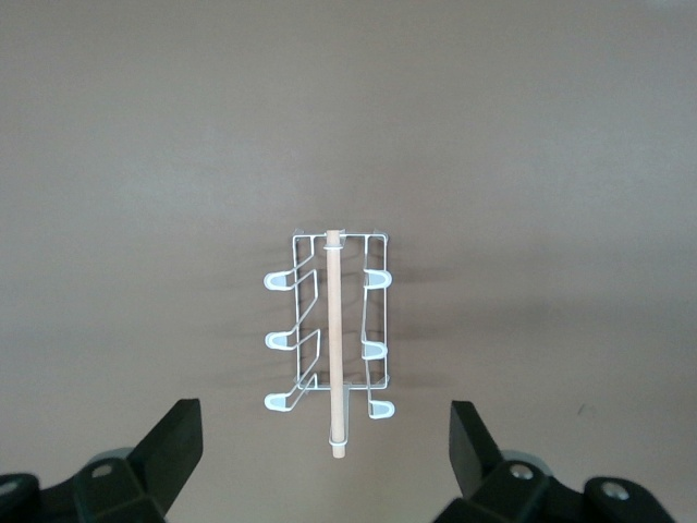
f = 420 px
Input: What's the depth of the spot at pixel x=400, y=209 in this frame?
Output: 603 mm.
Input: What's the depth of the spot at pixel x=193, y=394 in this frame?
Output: 644 mm.
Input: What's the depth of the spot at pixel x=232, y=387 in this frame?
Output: 642 mm.
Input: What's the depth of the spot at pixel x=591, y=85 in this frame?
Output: 577 mm.
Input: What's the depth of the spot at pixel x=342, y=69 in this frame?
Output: 581 mm.
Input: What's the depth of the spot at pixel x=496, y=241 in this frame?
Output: 607 mm.
